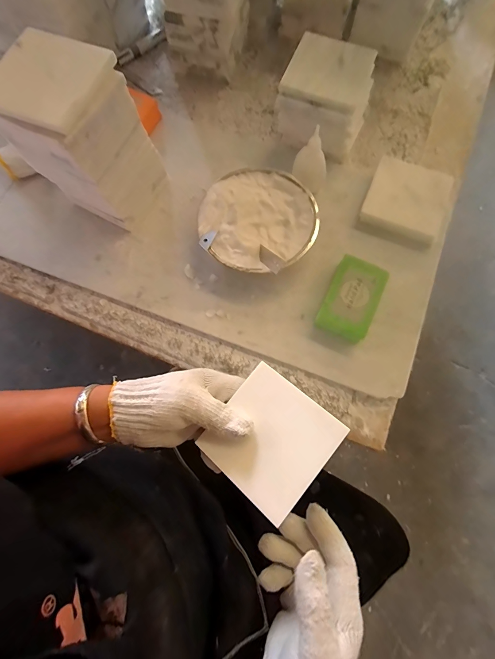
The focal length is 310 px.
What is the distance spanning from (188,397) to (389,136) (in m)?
0.49

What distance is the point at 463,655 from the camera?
39.07 inches

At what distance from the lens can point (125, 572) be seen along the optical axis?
0.26 metres

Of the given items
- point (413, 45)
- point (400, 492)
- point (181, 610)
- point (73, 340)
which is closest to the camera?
point (181, 610)

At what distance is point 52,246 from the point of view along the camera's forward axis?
1.473 ft

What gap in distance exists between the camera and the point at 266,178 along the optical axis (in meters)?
0.41

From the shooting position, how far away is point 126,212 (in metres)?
0.41

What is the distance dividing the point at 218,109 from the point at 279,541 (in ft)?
1.98

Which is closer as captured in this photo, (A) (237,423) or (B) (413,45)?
(A) (237,423)

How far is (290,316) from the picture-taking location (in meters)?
0.40

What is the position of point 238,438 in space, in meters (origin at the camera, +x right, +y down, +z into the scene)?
(-0.008, 0.095, 0.270)

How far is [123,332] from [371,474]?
107.2 cm

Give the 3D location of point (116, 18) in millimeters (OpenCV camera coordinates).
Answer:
(-216, -512, 510)

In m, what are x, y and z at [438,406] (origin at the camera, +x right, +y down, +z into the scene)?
(0.726, 0.294, 1.180)

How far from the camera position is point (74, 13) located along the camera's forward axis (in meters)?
0.45

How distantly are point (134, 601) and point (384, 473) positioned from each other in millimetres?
1090

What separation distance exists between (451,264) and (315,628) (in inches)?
76.25

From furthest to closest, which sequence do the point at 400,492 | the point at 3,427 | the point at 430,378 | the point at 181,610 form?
1. the point at 430,378
2. the point at 400,492
3. the point at 181,610
4. the point at 3,427

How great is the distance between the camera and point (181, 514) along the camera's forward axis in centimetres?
36.7

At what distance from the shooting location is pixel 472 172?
172.7 cm

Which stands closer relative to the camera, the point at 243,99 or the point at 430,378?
the point at 243,99

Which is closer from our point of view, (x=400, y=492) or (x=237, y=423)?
(x=237, y=423)

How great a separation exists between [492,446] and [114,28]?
1.56 m
